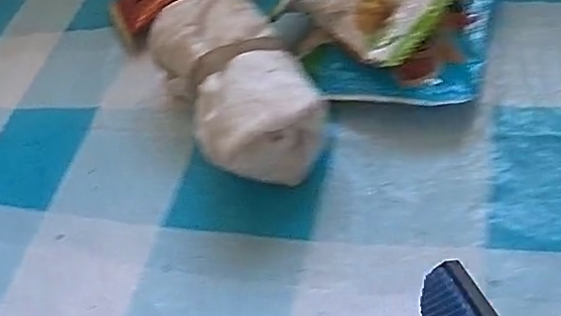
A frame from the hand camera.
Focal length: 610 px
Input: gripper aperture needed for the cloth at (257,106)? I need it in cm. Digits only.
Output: 4.1
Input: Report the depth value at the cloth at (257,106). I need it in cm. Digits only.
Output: 19.3
